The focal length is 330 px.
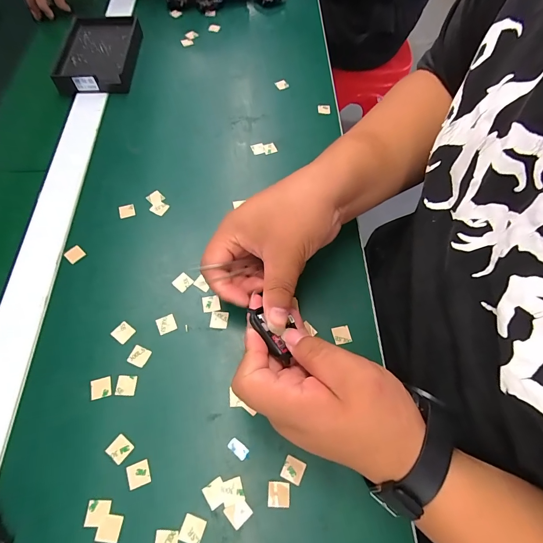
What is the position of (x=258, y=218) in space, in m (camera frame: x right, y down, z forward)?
(-0.010, -0.042, 0.261)

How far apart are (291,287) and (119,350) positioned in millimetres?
159

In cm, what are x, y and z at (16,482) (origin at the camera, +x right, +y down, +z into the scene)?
(-18.1, 15.0, 23.6)

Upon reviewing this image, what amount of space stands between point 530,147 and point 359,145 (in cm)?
12.6

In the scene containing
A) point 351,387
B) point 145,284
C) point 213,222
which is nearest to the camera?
point 351,387

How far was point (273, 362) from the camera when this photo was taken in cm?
23.9

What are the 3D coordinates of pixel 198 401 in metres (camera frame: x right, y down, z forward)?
(-0.059, 0.105, 0.267)

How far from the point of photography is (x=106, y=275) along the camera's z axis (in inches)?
12.52

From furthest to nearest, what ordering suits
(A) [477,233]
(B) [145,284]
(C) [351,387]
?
(B) [145,284] → (A) [477,233] → (C) [351,387]

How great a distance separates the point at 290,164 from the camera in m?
0.39

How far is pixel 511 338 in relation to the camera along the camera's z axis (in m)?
0.19

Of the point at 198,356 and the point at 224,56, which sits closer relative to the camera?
the point at 198,356

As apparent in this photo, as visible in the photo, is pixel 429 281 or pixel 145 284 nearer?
pixel 429 281

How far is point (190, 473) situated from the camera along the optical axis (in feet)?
0.81

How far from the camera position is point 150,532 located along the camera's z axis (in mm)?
229

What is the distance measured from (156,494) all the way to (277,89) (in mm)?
463

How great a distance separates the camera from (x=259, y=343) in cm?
23.1

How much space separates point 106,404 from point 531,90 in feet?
1.17

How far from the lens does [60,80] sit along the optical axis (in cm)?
41.6

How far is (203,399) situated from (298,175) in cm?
19.6

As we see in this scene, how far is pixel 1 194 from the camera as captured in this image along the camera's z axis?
0.39 meters

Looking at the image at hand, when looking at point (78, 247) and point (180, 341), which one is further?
point (78, 247)

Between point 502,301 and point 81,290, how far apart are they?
1.097ft
